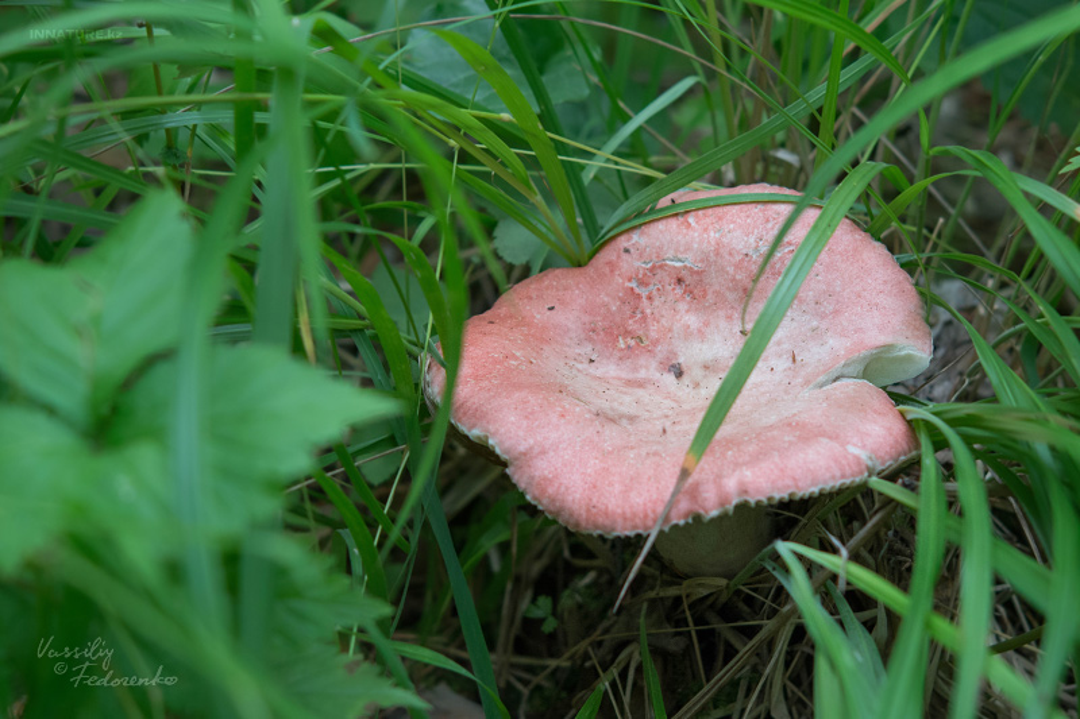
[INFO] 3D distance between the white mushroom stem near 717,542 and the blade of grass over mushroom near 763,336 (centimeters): 7.5
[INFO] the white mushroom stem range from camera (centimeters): 24.7
